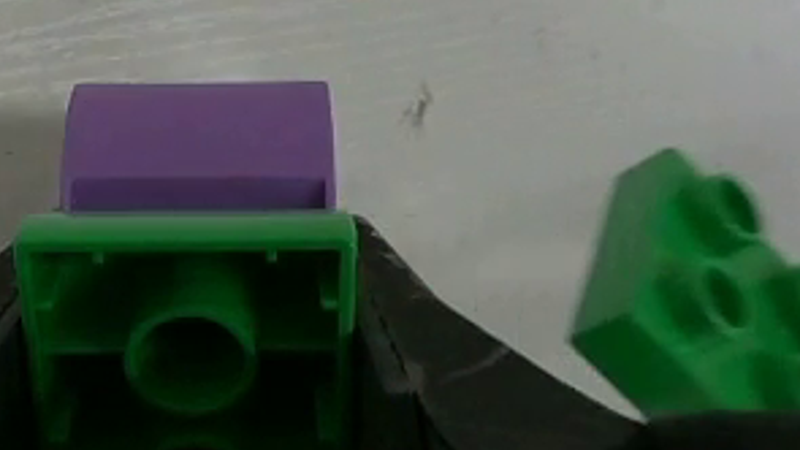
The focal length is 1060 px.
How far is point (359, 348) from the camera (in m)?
0.105
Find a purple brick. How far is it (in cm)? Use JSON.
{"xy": [147, 145], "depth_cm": 12.4}
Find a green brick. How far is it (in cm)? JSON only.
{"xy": [185, 334], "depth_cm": 11.4}
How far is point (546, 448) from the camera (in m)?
0.070
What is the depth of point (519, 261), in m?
0.209
